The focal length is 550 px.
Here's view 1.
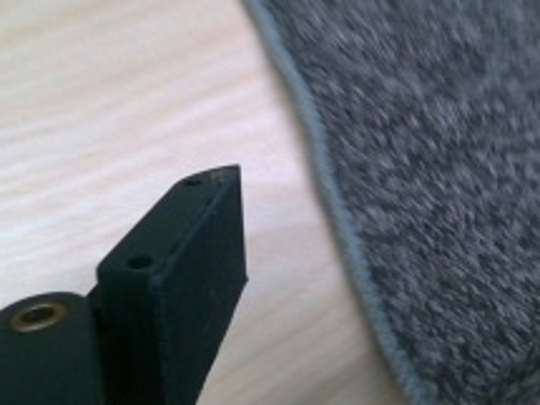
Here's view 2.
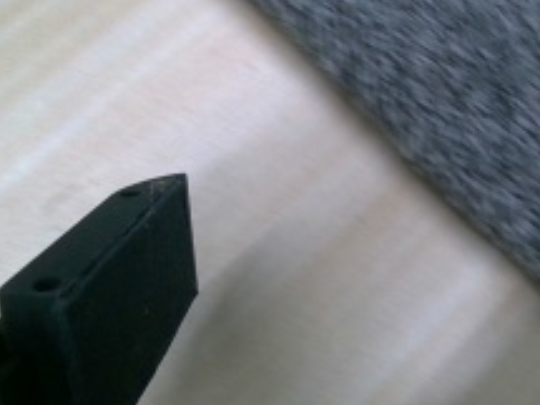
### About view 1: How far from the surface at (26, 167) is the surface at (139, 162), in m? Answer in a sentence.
The vector from the surface at (139, 162) to the surface at (26, 167) has a length of 0.030 metres.

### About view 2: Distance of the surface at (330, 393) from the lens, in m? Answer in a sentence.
The distance from the camera to the surface at (330, 393) is 0.108 metres.

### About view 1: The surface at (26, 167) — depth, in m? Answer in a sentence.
The surface at (26, 167) sits 0.170 metres from the camera.

